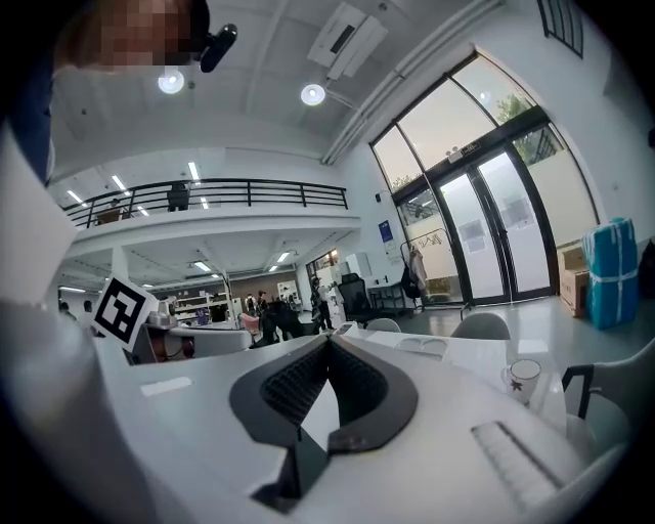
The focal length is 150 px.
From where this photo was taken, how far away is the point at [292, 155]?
approximately 12.2 ft
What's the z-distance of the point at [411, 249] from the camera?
approximately 9.2 ft
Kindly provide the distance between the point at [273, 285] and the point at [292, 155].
approximately 14.8 ft
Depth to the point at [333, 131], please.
approximately 12.8 ft
